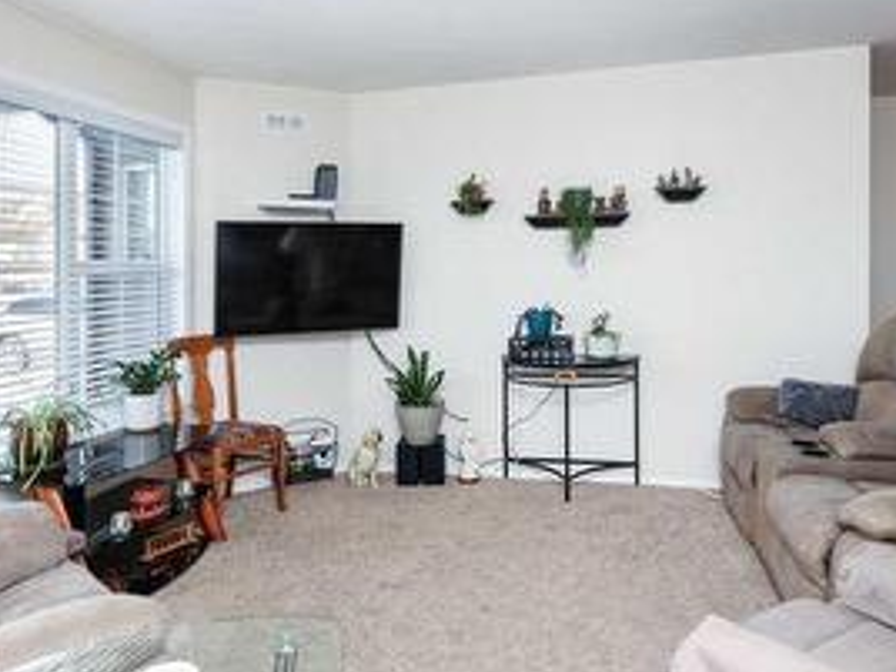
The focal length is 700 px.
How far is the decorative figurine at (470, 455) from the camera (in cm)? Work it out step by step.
Opposite edges: (468, 431), (469, 485)
Real size: about 31.6 cm
Size in pixels = sqrt((469 - 468)^2 + (485 - 431)^2) = 54 px
Depth = focal length * real size / size in pixels = 700 * 31.6 / 54 = 409.6 cm
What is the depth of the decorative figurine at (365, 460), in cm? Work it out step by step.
Opposite edges: (369, 428), (360, 486)
Real size: about 34.4 cm
Size in pixels = sqrt((369 - 360)^2 + (486 - 428)^2) = 59 px
Depth = focal length * real size / size in pixels = 700 * 34.4 / 59 = 408.1 cm
